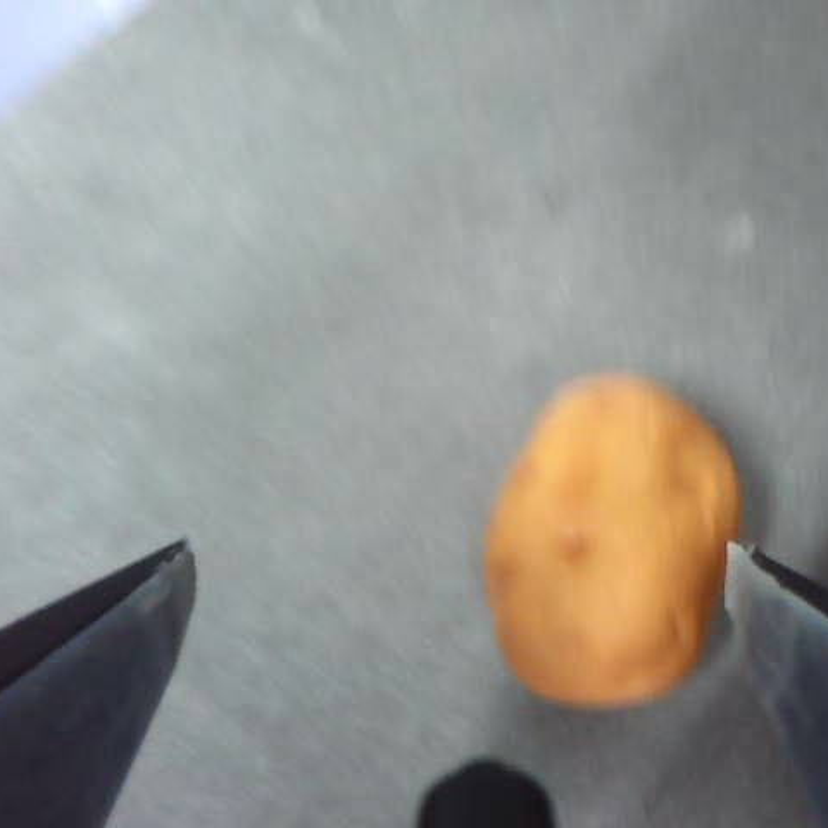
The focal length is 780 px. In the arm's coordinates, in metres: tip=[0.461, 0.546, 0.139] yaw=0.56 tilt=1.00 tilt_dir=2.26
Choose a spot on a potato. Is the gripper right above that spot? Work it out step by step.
Potato: at (614, 537)
Where the gripper would land: (526, 674)
Error right in the image ≈ 0.024 m
Error up in the image ≈ 0.025 m
Image right, in the arm's axes = (cos(yaw), sin(yaw)) = (cos(0.56), sin(0.56)) = (0.847, 0.531)
Image up, in the arm's axes = (-sin(yaw), cos(yaw)) = (-0.531, 0.847)
Move = error right × image right + error up × image up = 0.024 × (0.847, 0.531) + 0.025 × (-0.531, 0.847) = (0.007, 0.034) m
Goal = tip + move = (0.461, 0.546) + (0.007, 0.034) = (0.468, 0.580) m
Length of the move = √(0.007² + 0.034²) = 0.035 m
Lined up (within 0.02 m)? 0.035 ≥ 0.02, so no
